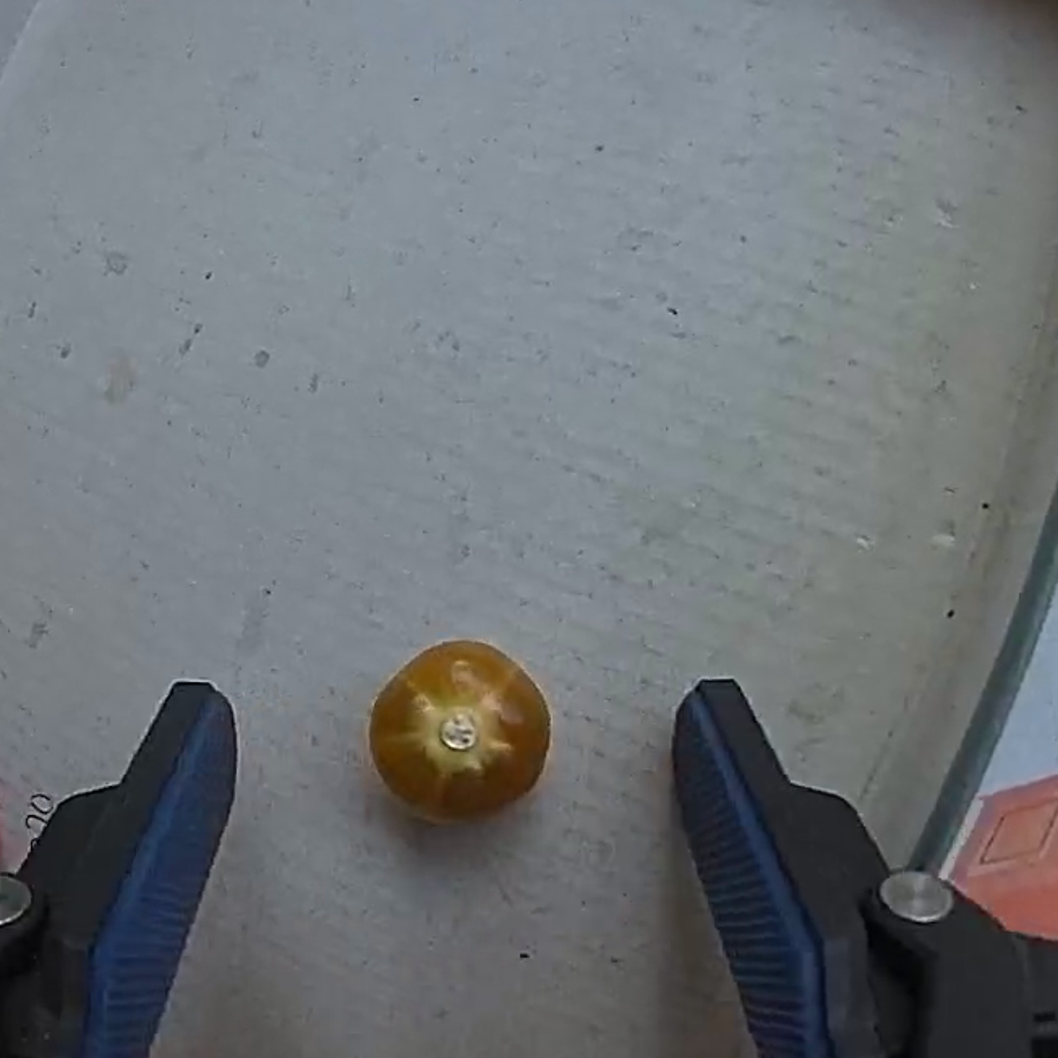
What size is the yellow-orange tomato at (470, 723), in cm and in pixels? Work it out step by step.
Real size ≈ 2.3 cm
Edge pixels: (398, 796), (523, 671)
Apparent size = √((523 - 398)² + (796 - 671)²) = 177 px
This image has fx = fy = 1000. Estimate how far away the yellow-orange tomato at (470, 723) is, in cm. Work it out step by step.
Depth = focal length × real size / apparent size = 1000 × 2.3 / 177 = 13.0 cm
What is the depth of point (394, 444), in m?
0.14
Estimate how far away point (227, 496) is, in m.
0.15
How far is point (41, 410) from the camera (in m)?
0.17
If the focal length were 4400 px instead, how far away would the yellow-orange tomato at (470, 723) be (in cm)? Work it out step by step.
Depth = focal length × real size / apparent size = 4400 × 2.3 / 177 = 57.2 cm
